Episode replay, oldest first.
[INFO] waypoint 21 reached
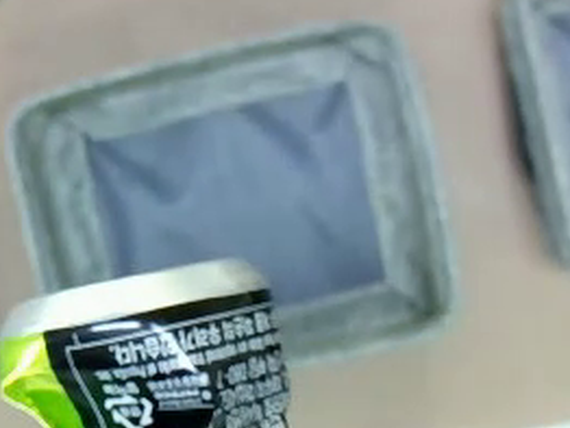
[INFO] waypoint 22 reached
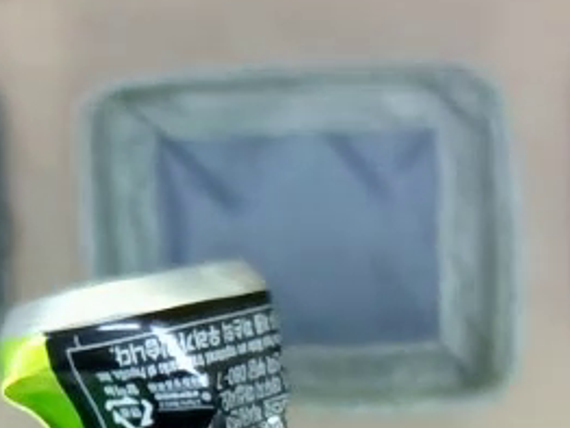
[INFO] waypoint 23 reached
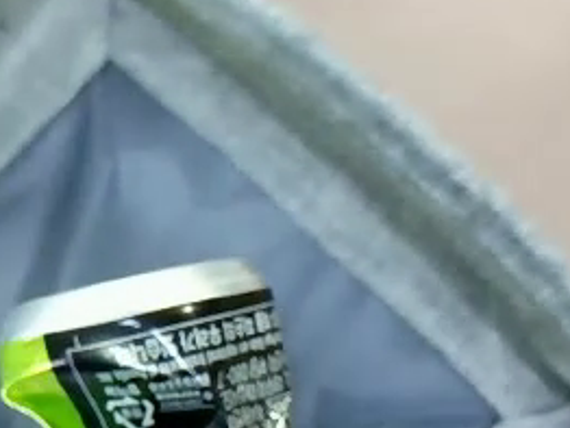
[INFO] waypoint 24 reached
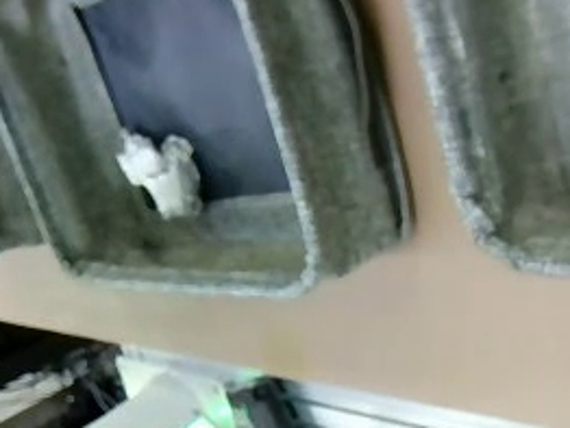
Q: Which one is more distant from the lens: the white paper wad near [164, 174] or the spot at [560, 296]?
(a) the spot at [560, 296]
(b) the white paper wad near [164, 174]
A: b
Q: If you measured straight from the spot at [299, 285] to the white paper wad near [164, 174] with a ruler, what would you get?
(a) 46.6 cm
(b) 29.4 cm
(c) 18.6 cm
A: c
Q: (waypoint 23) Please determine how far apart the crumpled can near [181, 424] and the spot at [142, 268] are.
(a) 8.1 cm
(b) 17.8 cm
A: b
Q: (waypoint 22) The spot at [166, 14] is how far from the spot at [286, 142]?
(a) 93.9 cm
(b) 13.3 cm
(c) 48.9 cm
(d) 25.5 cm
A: b
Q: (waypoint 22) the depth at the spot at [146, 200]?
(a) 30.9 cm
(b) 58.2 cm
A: b
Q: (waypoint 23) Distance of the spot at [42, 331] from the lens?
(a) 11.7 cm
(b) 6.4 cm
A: a
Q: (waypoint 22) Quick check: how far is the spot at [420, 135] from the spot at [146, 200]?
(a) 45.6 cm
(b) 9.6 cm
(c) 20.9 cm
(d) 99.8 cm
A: c
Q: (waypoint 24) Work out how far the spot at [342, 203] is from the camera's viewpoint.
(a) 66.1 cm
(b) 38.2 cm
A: b
